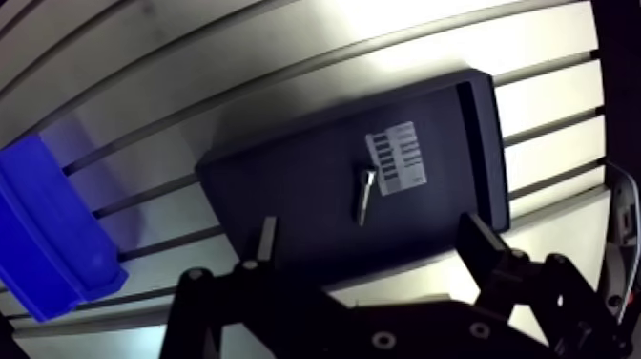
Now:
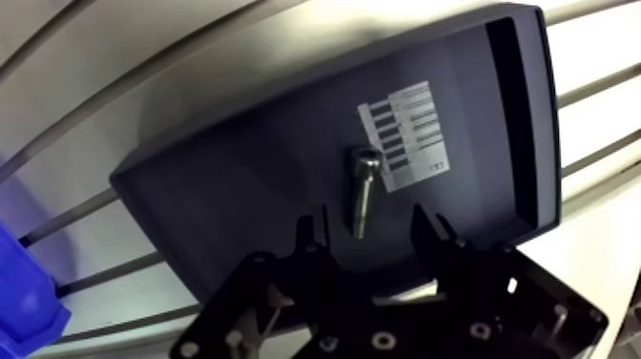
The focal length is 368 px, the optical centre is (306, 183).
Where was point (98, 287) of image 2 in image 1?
[155, 255]
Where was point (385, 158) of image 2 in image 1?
[381, 171]
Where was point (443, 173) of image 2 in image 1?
[421, 185]
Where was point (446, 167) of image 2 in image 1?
[424, 181]
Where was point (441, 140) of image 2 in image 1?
[420, 162]
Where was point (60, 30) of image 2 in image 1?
[160, 59]
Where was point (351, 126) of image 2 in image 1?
[359, 148]
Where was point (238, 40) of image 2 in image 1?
[290, 85]
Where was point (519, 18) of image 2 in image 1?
[475, 82]
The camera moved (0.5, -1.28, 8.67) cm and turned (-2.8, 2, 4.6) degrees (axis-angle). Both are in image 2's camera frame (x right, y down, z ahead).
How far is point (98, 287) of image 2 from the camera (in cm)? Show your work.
In image 1: (155, 255)
Lens distortion: too large to triangulate
Depth by eye ≈ 23.0 cm
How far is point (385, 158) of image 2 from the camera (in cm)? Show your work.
In image 1: (381, 171)
Lens distortion: small
Corrected for the turn = (381, 171) rotated by (2.8, -2, -4.6) degrees = (366, 148)
Shift in x = 366 − 385 = -19 px
Pixels from centre = 366 − 306 = 60 px
Depth = (focal length × move right − pixels from centre × move ahead) / shift = (368 × 0.5 − 60 × 8.67) / (-19) = (184 − 520.2) / (-19) = -336.2 / (-19) = 17.7 cm
